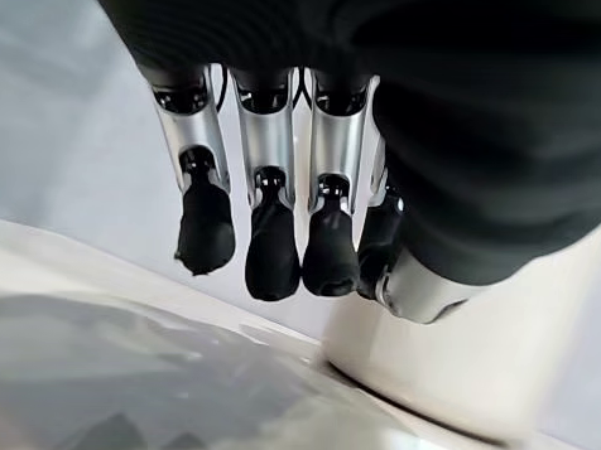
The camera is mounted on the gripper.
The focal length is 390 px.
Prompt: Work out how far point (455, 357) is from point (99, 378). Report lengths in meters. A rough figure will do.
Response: 0.11 meters

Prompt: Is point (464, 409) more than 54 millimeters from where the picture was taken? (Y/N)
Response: Y

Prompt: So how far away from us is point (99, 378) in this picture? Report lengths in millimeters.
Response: Approximately 62 millimeters.

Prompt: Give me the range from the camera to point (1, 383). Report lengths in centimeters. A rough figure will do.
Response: Roughly 5 centimeters from the viewpoint.

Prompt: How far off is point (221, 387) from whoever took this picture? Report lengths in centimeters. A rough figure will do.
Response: About 7 centimeters.

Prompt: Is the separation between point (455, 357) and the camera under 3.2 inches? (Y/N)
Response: N

